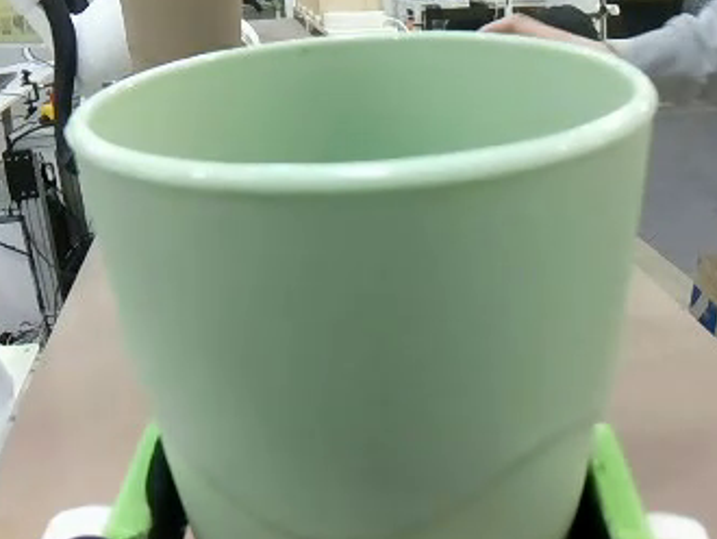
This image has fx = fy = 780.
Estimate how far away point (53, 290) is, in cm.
256.0
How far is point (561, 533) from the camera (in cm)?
10.5
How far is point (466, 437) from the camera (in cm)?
8.5
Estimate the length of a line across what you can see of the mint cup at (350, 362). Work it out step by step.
Actual span ≈ 6.2 cm
Edges: (133, 359), (613, 367)
Span in pixels = √((613 - 133)² + (367 - 359)²) = 480 px
